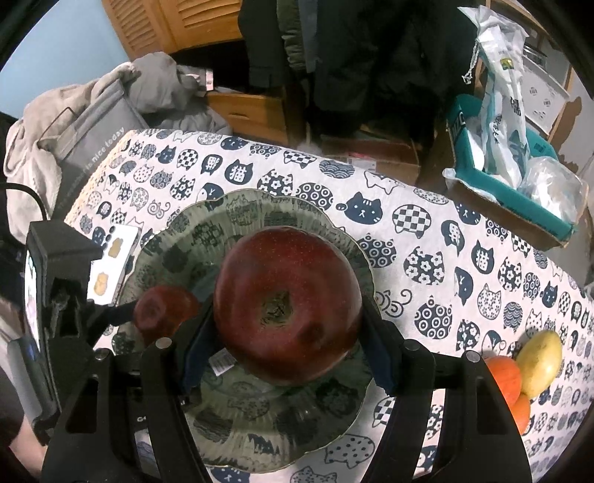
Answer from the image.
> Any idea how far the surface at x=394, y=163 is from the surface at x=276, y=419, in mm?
566
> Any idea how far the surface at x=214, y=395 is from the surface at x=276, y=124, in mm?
715
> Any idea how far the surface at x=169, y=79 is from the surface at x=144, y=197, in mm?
471
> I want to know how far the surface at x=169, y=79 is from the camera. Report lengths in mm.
486
